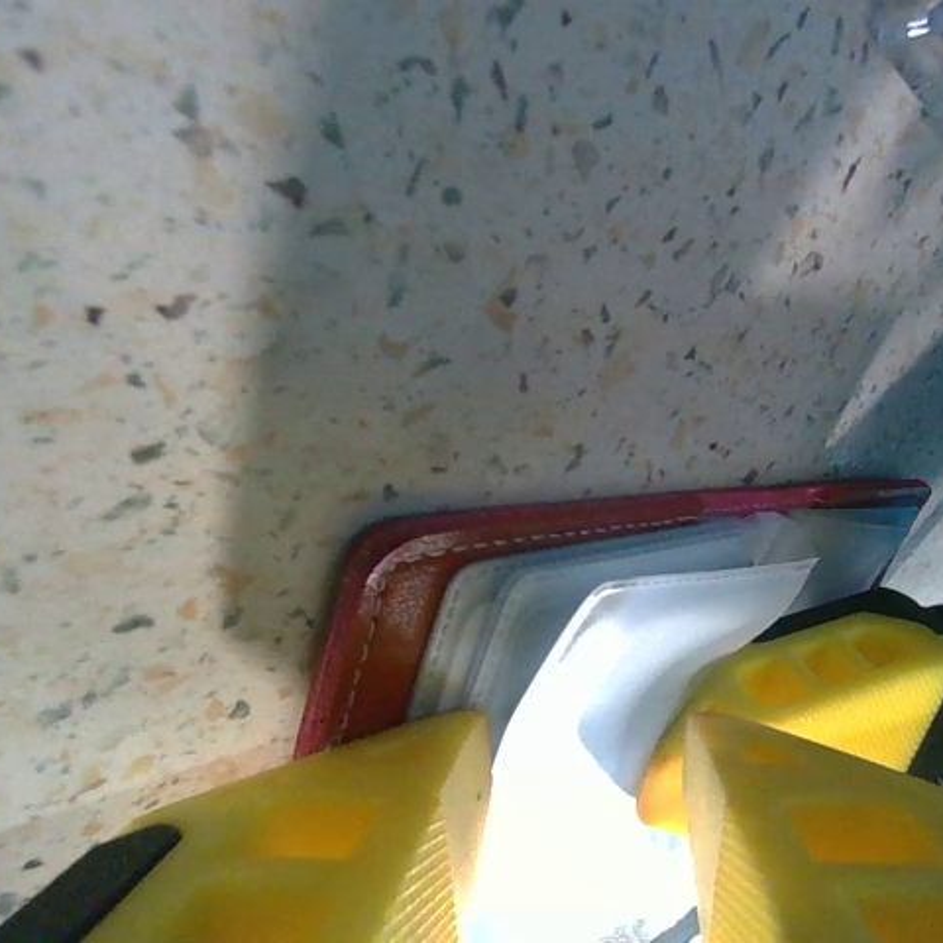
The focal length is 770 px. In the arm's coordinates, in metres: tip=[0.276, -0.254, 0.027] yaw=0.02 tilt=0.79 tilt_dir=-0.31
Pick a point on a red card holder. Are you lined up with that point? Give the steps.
Red card holder: pixel (403, 560)
Going straight down, the gripper lands at: (527, 698)
Error right in the image ≈ -0.010 m
Error up in the image ≈ 0.031 m
Image right, in the arm's axes = (cos(yaw), sin(yaw)) = (cos(0.02), sin(0.02)) = (1.000, 0.020)
Image up, in the arm's axes = (-sin(yaw), cos(yaw)) = (-0.020, 1.000)
Move = error right × image right + error up × image up = -0.010 × (1.000, 0.020) + 0.031 × (-0.020, 1.000) = (-0.011, 0.031) m
New position = tip + move = (0.276, -0.254) + (-0.011, 0.031) = (0.265, -0.223) m
Distance to move = √((-0.011)² + 0.031²) = 0.033 m
Lined up (within 0.02 m)? 0.033 ≥ 0.02, so no
